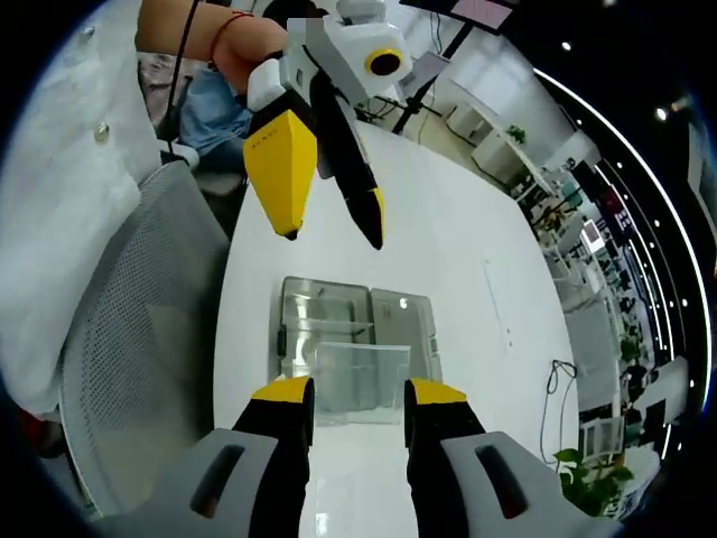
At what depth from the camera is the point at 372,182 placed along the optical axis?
183 millimetres

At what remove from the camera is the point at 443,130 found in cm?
349.6

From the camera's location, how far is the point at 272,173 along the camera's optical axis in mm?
65

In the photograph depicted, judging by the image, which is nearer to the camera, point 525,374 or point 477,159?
point 525,374

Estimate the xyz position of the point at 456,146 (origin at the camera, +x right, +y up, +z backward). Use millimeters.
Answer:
(1636, 2160, -3333)

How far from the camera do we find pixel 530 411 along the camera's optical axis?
0.405 m

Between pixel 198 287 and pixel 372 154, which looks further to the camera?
pixel 372 154

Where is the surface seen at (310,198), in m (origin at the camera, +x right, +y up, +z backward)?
(-0.088, 0.139, -0.413)

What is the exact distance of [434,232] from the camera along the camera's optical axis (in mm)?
523

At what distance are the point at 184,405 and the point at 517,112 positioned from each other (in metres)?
6.173

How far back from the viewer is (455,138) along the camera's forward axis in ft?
11.811

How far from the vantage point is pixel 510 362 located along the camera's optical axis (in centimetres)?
44.4

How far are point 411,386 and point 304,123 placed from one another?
0.117m

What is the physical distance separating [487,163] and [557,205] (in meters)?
1.317

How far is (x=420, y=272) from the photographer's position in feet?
1.448

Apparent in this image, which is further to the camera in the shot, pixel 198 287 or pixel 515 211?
pixel 515 211

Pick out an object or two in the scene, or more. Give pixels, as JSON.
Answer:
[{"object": "clear divider", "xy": [361, 382]}]

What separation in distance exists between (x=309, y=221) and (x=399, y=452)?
390mm
